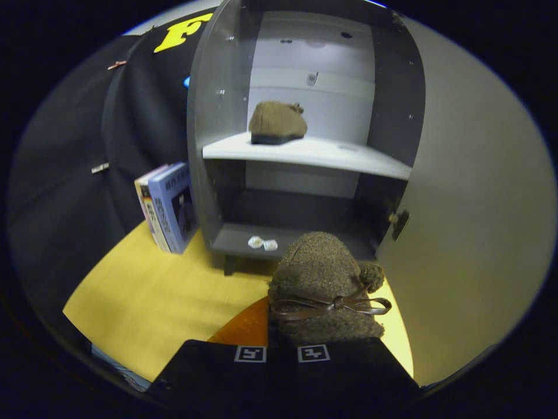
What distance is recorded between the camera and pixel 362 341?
63 mm

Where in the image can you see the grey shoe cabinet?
[309, 134]

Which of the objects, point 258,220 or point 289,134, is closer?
point 289,134

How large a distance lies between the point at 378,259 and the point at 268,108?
36.7 centimetres

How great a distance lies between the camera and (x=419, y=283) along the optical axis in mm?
200

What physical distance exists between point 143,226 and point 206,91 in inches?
22.74

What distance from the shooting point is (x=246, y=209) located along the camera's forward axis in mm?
480

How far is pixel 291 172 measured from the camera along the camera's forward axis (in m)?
0.570

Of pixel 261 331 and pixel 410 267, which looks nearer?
pixel 261 331

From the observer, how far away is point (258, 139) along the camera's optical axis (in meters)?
0.281

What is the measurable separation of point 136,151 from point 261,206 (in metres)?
0.708

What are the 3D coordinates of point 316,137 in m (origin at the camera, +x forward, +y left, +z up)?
(0.496, -0.104, 0.235)

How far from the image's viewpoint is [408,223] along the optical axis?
10.04 inches

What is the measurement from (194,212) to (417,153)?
0.590m

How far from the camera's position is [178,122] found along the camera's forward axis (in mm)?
629

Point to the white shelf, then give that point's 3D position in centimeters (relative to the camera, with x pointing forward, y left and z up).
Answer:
(326, 156), at (26.3, -6.8, 9.0)

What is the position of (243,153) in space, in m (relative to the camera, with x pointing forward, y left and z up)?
(0.266, 0.052, 0.095)

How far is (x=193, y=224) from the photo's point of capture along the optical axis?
1.809 ft

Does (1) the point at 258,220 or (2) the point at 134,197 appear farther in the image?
(2) the point at 134,197
